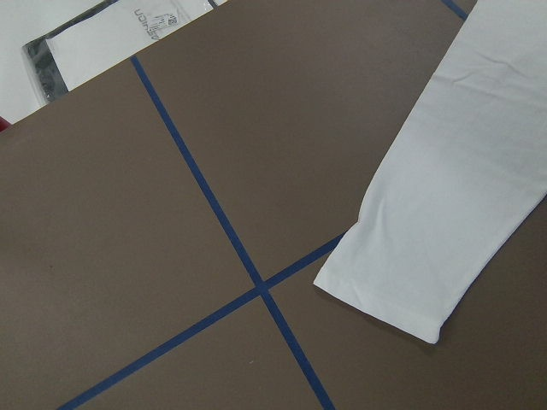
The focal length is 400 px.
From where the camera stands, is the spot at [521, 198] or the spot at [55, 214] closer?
the spot at [521, 198]
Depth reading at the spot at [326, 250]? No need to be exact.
43 centimetres
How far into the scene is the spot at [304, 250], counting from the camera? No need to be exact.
43 centimetres
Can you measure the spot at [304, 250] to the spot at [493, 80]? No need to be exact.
30 centimetres
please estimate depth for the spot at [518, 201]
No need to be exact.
41 centimetres
